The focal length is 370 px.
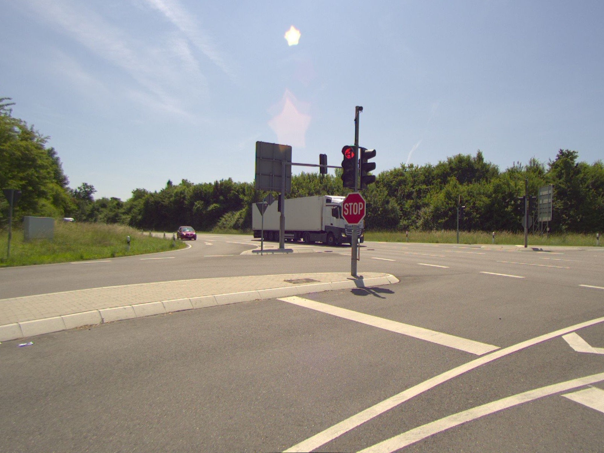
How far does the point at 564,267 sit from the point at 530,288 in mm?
6097

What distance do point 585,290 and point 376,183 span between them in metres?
52.0

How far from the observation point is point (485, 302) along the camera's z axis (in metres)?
7.24

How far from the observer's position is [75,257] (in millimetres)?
16507

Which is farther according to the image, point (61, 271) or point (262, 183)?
point (262, 183)

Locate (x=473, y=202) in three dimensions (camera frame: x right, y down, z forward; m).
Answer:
(22.61, -3.02, 48.50)

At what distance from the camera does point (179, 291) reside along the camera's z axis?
743 centimetres

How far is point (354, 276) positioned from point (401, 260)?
21.4ft

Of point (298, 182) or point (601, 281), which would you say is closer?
point (601, 281)

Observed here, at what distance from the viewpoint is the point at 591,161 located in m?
47.0

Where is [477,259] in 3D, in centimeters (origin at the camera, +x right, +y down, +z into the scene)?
(779, 139, 1632)

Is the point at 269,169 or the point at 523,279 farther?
the point at 269,169

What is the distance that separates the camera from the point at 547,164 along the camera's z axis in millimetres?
53756

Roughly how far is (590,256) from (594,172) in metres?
38.6

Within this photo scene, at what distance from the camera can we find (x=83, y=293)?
7349 millimetres

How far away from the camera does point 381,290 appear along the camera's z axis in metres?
8.59

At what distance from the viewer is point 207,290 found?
24.8 feet

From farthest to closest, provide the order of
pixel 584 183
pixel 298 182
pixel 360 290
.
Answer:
pixel 298 182 → pixel 584 183 → pixel 360 290

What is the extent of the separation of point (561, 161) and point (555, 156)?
4.85 metres

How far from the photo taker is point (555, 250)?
20.7m

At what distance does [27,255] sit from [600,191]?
191ft

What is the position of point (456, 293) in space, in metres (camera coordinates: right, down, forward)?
(3.51, 1.45, 8.33)

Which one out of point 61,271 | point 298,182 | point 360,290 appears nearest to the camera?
point 360,290
